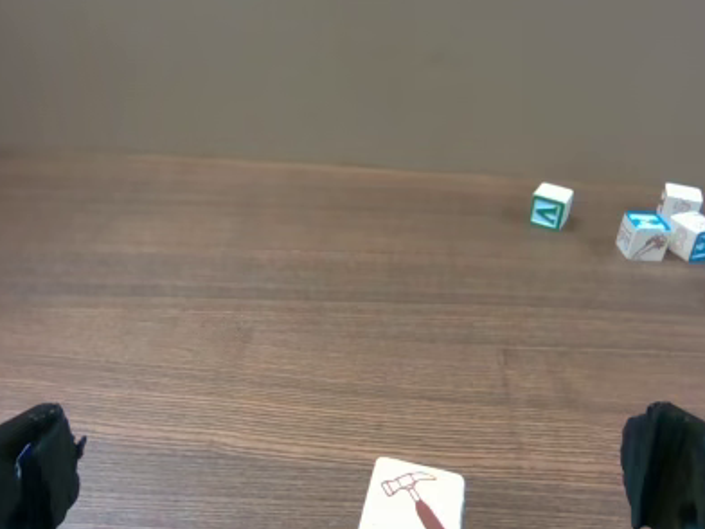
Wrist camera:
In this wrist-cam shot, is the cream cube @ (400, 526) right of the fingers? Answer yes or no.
yes
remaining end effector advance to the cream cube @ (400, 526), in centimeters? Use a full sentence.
Only counting the approach direction, the cream cube @ (400, 526) is forward of the fingertip plane by 4.3 cm.
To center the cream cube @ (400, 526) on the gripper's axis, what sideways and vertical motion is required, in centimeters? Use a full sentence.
To center the cream cube @ (400, 526) on the tool axis, the gripper moves 1.3 cm to the right and 7.9 cm down.
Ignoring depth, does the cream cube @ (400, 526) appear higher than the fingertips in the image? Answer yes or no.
No.
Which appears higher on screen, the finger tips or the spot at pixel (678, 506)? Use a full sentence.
The finger tips are higher in the picture.
